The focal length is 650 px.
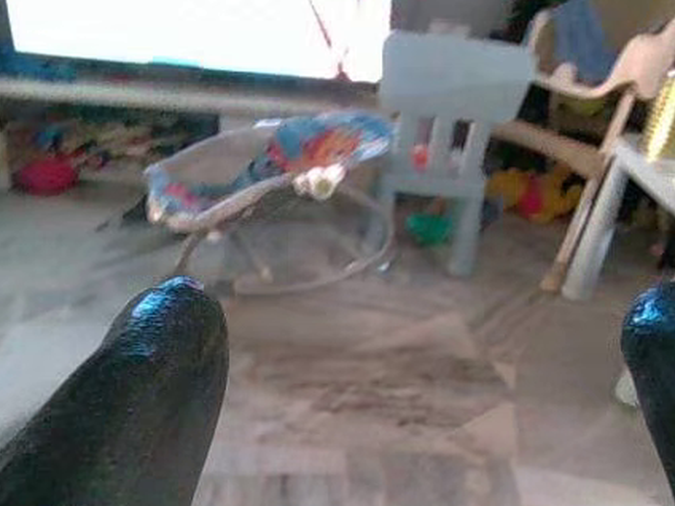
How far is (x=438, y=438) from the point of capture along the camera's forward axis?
3.964ft

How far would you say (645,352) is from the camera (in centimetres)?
8.9

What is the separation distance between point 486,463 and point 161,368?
1185 millimetres

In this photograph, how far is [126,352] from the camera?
7.4 centimetres

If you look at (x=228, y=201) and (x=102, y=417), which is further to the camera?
(x=228, y=201)

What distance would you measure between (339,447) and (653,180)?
85.2cm

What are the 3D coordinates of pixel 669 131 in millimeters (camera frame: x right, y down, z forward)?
(732, -269, 1398)

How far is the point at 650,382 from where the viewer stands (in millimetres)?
89

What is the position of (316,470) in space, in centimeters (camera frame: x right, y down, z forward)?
(-3.8, 38.1, 111.8)

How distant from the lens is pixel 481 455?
1174mm

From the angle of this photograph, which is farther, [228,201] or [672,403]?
[228,201]

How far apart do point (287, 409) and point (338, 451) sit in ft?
0.466

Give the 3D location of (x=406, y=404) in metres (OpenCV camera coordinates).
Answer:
(0.140, 0.307, 1.285)

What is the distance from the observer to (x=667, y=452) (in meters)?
0.085

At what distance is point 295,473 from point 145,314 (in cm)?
109.2

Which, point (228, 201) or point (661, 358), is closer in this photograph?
point (661, 358)

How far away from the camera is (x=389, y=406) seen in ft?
4.191

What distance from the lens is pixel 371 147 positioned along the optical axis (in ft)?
5.502

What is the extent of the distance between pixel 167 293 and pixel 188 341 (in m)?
0.023

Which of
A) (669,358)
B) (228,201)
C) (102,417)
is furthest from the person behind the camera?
(228,201)

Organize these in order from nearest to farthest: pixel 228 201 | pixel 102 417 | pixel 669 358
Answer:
pixel 102 417, pixel 669 358, pixel 228 201

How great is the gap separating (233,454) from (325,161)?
0.869m

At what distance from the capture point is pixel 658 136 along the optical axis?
1414 millimetres
